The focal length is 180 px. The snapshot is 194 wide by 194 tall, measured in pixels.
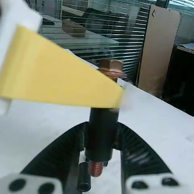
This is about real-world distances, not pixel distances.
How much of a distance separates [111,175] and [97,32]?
33.59 inches

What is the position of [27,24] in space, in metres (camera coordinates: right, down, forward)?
(-0.023, -0.024, 0.063)

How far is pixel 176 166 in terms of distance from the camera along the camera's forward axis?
28.0 cm

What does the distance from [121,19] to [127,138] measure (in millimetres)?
1050

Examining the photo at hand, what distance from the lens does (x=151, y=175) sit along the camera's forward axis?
0.079 metres

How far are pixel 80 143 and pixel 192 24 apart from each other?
1.670 metres

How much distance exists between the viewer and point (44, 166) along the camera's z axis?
8.6 centimetres

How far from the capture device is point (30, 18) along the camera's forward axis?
6.4 centimetres

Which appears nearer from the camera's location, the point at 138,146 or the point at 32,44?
the point at 32,44

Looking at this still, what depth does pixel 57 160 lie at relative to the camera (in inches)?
3.55

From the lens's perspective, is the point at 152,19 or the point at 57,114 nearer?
the point at 57,114

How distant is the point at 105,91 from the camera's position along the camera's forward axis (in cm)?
10.1

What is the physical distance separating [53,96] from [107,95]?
40 millimetres

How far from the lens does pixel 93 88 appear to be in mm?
90

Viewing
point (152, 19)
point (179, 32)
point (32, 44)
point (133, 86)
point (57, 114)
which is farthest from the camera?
point (179, 32)

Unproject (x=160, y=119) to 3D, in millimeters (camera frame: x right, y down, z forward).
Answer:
(142, 50, 401)

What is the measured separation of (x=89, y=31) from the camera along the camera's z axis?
0.943 meters
